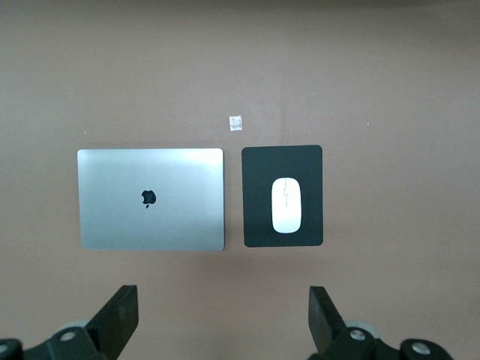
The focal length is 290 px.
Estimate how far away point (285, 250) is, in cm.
60.6
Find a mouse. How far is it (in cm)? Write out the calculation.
Location: (286, 187)
Opposite edges: (286, 178), (286, 232)
Size in the image = 232 - 178 = 54 px
Actual size ≈ 11.3 cm
Depth = focal length * actual size / size in the image = 290 * 11.3 / 54 = 60.7 cm
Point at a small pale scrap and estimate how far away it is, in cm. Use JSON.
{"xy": [235, 120], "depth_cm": 58.7}
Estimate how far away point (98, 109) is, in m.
0.596
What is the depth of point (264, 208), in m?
0.600
